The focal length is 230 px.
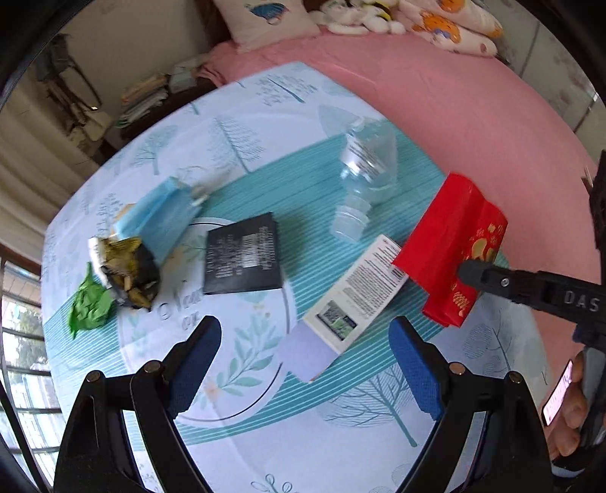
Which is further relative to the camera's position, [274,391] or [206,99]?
[206,99]

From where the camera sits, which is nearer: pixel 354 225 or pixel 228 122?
pixel 354 225

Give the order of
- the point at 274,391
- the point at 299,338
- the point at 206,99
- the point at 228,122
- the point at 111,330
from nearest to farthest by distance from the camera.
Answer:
the point at 299,338, the point at 274,391, the point at 111,330, the point at 228,122, the point at 206,99

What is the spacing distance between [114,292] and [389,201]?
270 mm

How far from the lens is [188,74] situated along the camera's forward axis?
0.635 m

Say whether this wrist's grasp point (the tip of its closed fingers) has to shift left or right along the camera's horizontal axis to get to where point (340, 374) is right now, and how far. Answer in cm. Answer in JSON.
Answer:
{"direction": "right", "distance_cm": 3.0}

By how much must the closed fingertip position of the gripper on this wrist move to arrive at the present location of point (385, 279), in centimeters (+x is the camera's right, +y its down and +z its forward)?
(5.7, -2.0, 2.1)

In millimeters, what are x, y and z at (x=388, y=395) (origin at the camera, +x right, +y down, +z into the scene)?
(69, 111, 154)

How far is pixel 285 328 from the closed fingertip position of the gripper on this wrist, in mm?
57

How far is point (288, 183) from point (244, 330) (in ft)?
0.478

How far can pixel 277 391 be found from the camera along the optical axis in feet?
0.539

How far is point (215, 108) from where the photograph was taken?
0.295m

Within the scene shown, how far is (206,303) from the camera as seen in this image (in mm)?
194

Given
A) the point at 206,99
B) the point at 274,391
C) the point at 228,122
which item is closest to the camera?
the point at 274,391

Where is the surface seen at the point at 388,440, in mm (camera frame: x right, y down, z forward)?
(72, 152, 139)

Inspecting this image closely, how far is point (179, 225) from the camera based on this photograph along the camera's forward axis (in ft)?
0.691

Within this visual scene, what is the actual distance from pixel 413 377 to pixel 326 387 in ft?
0.323

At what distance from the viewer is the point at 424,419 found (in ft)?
0.462

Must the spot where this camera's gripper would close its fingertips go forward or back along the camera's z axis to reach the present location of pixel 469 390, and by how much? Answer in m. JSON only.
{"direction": "back", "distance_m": 0.074}

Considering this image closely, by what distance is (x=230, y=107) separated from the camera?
0.949 feet

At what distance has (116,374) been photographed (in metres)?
0.175

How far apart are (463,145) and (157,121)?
1.037m

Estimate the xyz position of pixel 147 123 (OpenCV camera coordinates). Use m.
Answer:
(-0.623, -0.537, 0.671)

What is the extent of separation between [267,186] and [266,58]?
0.711 meters

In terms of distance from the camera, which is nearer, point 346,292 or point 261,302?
point 346,292

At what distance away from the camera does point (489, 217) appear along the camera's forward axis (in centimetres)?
12.8

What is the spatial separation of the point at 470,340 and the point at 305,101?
0.346 metres
